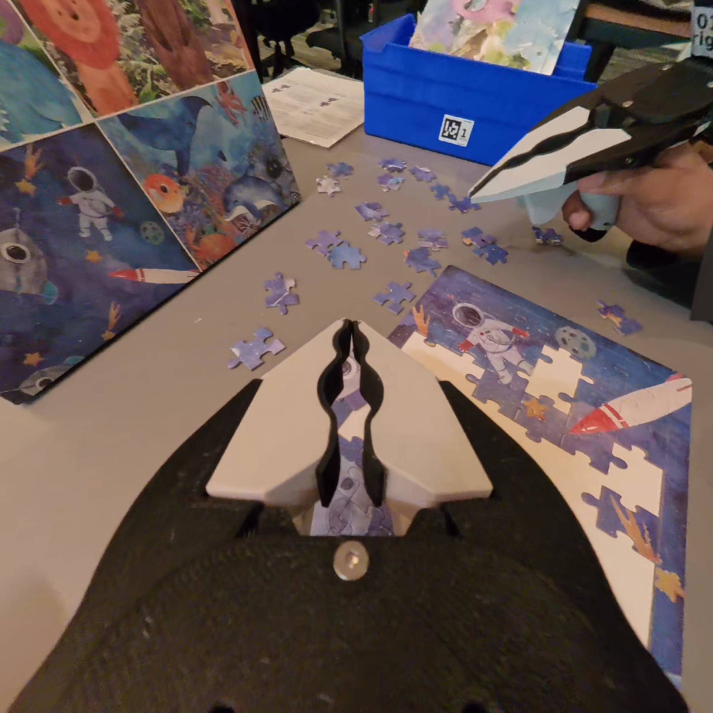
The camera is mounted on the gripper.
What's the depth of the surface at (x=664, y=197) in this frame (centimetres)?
Roughly 22.9 centimetres
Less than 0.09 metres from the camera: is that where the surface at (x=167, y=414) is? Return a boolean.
False
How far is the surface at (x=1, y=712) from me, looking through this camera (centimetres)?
Roughly 12.1 centimetres
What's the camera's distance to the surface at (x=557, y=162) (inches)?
Roughly 8.6 inches
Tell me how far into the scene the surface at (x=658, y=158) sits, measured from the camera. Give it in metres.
Roughly 0.226 metres
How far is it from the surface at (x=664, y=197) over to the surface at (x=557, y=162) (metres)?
Roughly 0.093 metres
